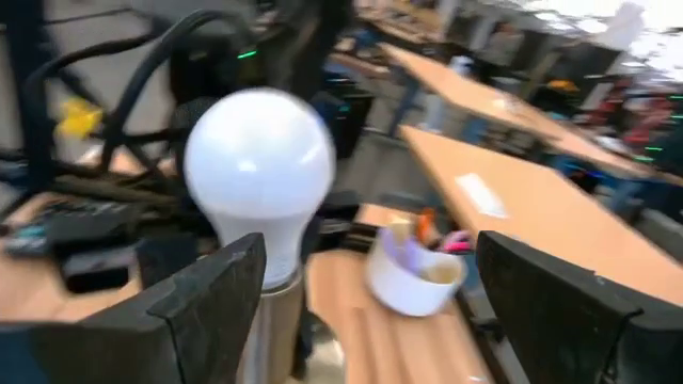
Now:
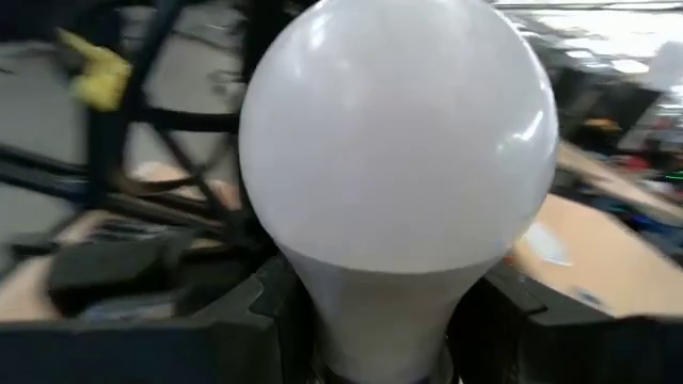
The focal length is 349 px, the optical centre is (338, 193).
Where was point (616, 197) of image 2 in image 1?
[572, 155]
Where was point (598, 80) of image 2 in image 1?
[560, 42]
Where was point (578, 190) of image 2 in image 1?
[540, 150]
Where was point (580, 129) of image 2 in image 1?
[540, 91]
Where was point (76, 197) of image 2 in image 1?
[23, 182]
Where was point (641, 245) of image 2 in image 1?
[584, 198]
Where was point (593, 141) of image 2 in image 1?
[553, 102]
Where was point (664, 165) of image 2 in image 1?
[619, 122]
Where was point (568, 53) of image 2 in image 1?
[536, 16]
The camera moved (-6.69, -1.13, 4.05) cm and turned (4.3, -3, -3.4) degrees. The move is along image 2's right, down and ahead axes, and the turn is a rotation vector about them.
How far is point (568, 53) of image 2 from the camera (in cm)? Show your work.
Match in image 1: (536, 16)
Lens distortion: small
Without the rotation = (536, 16) rotated by (-4.3, 3, 3.4) degrees = (563, 55)
Shift in x = 563 - 568 = -5 px, too small to triangulate
Estimated depth ≈ 354.3 cm
